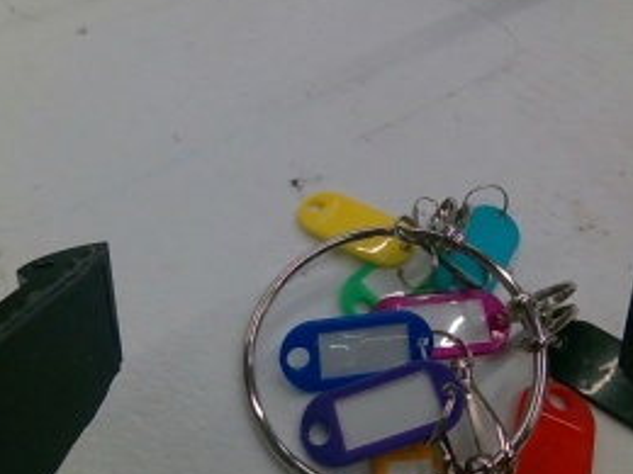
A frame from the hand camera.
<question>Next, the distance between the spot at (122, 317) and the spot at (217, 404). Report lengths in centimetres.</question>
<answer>Approximately 4.5 cm</answer>
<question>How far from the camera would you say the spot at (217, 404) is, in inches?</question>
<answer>Approximately 6.2 in</answer>
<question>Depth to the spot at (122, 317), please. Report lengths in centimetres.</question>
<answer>Approximately 17.5 cm</answer>
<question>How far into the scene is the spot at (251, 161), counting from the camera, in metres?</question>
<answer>Approximately 0.221 m</answer>
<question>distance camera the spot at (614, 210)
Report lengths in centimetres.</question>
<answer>Approximately 21.3 cm</answer>
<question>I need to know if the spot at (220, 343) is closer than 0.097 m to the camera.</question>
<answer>No</answer>
